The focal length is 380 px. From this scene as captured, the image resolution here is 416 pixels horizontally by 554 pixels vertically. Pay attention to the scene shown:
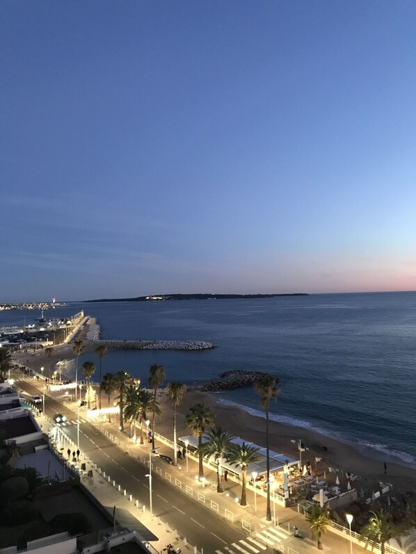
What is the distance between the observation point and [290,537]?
26375 mm

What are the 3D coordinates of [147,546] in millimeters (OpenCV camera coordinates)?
(-3543, 15712, 22141)

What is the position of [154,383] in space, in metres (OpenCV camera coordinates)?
(-6.14, 12.29, 43.91)

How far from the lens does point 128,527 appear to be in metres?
24.1

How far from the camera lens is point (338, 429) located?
186 feet

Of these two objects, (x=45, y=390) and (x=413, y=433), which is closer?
(x=413, y=433)

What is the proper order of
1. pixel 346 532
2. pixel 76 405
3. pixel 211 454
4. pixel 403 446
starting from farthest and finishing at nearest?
pixel 76 405, pixel 403 446, pixel 211 454, pixel 346 532

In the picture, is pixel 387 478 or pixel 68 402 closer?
pixel 387 478

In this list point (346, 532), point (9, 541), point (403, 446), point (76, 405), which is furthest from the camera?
point (76, 405)

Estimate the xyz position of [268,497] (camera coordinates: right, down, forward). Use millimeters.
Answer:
(4551, 16677, 28766)

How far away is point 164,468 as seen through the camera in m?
38.2

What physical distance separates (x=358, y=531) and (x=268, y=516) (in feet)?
20.8

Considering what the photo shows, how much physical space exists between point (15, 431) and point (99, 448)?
30.3 feet

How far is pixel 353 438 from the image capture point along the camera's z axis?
5334 centimetres

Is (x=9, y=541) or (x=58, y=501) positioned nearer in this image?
(x=9, y=541)

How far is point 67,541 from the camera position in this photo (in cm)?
1992

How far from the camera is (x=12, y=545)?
21.0 meters

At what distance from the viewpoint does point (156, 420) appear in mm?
58375

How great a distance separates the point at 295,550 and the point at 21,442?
2871 cm

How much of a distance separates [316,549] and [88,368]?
1701 inches

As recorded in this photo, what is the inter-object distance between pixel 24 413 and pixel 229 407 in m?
34.3

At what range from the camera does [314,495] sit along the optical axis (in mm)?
32281

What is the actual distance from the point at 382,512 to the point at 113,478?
76.6 ft
